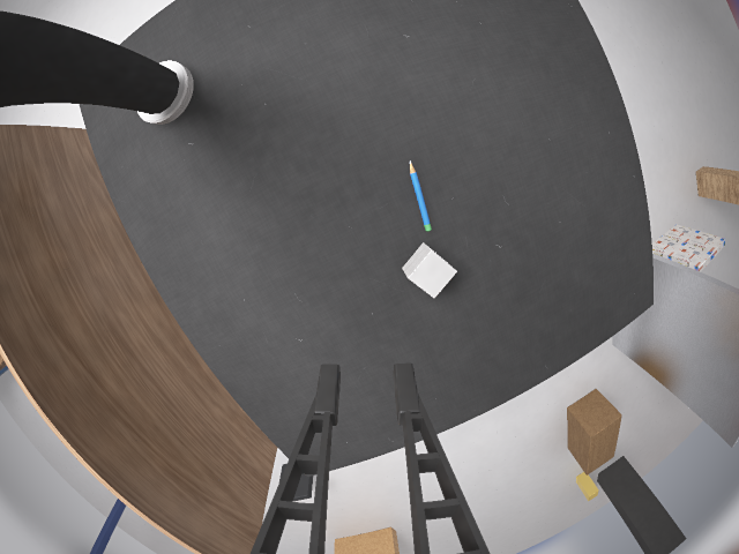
Please report the distance between the lens and the block at pixel (428, 270). Use millimeters. No need to be exact.
Answer: Estimated at 363 mm.
Find the real distance, not the image one, between the spot at (193, 285) and the spot at (632, 182). Use millimeters. No need to be exact.
Answer: My estimate is 732 mm.
How far does the spot at (184, 489) lie from the point of view of this shot in millimeters? No need to be exact.
Answer: Roughly 349 mm from the viewpoint.
Need depth of the pen at pixel (419, 199) from the camera. Use millimeters. No need to be exact.
Answer: About 371 mm from the camera.
